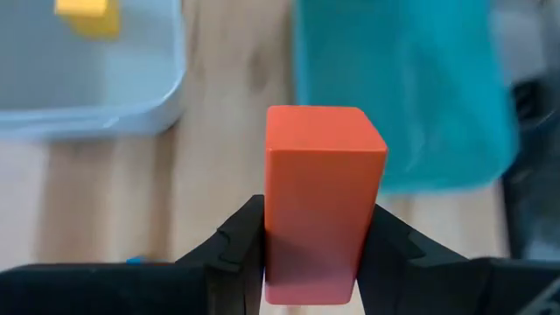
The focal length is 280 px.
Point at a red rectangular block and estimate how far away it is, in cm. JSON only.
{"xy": [325, 144], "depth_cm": 7.1}
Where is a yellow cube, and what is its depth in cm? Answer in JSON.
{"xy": [92, 17], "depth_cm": 19.2}
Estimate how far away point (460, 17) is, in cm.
23.8
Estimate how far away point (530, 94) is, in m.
0.272
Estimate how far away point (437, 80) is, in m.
0.262
